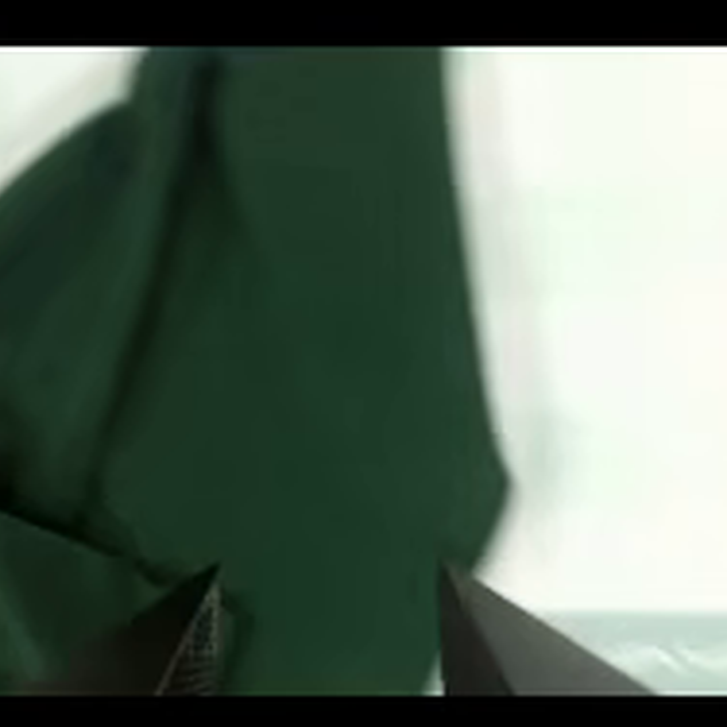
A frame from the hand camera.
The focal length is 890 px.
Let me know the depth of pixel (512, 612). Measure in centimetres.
16.4
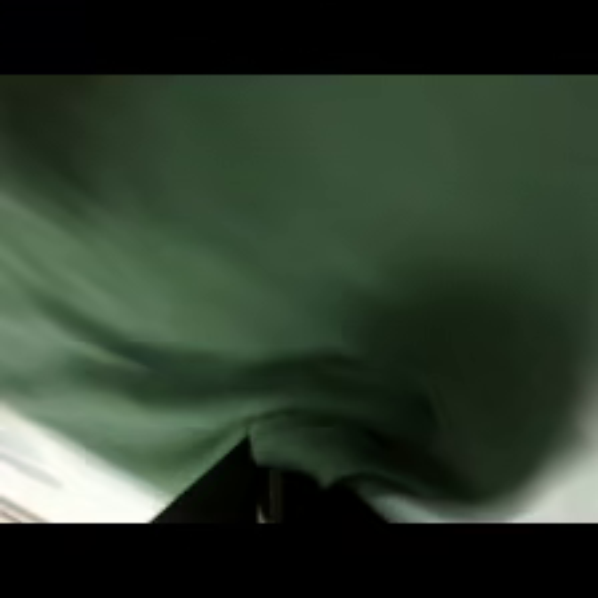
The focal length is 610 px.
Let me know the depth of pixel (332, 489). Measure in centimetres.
14.8
